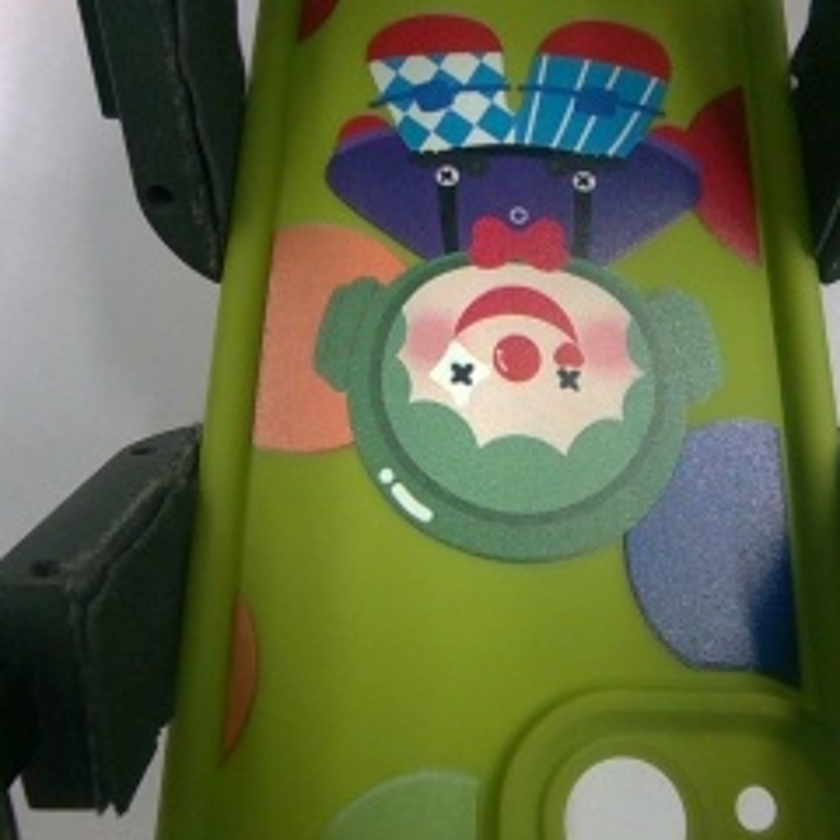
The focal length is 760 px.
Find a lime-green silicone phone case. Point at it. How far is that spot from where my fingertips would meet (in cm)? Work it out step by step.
Where the fingertips would meet: at (509, 470), depth ≈ 11.4 cm
Lime-green silicone phone case: at (523, 638), depth ≈ 7.6 cm
Forward = object depth - fingertip depth = 7.6 - 11.4 = -3.8 cm
Right of the fingertips ≈ -0.2 cm
Down from the fingertips ≈ 1.4 cm
Total distance = √(forward² + right² + down²) = √((-3.8)² + (-0.2)² + 1.4²) = 4.1 cm
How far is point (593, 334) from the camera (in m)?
0.085
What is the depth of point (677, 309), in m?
0.087
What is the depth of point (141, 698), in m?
0.066
